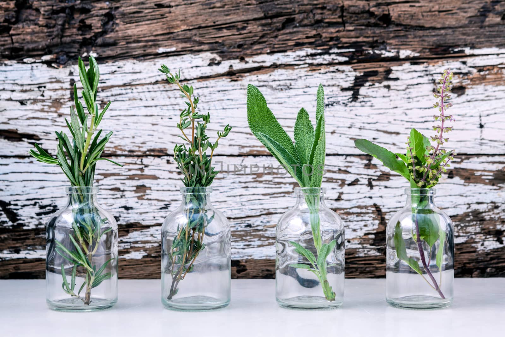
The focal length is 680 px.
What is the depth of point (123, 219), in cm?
62.5
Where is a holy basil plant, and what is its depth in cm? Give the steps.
Location: (421, 176)
Endpoints: (417, 271), (447, 69)
Apparent size = √((447 − 417)² + (271 − 69)²) = 204 px
Actual size ≈ 15.0 cm
Depth = focal length × actual size ÷ apparent size = 680 × 15.0 ÷ 204 = 50.0 cm
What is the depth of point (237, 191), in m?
0.626
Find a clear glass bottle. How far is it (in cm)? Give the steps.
Location: (82, 255)
Endpoints: (80, 310), (83, 187)
Apparent size = √((83 − 80)² + (310 − 187)²) = 123 px
Actual size ≈ 8.8 cm
Depth = focal length × actual size ÷ apparent size = 680 × 8.8 ÷ 123 = 48.7 cm
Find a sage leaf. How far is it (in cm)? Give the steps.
Location: (267, 123)
Endpoints: (248, 85), (300, 179)
Apparent size = √((300 − 248)² + (179 − 85)²) = 107 px
Actual size ≈ 8.1 cm
Depth = focal length × actual size ÷ apparent size = 680 × 8.1 ÷ 107 = 51.5 cm
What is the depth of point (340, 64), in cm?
62.2
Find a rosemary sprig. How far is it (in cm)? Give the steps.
Location: (82, 176)
Endpoints: (80, 58), (84, 303)
Apparent size = √((84 − 80)² + (303 − 58)²) = 245 px
Actual size ≈ 17.7 cm
Depth = focal length × actual size ÷ apparent size = 680 × 17.7 ÷ 245 = 49.1 cm
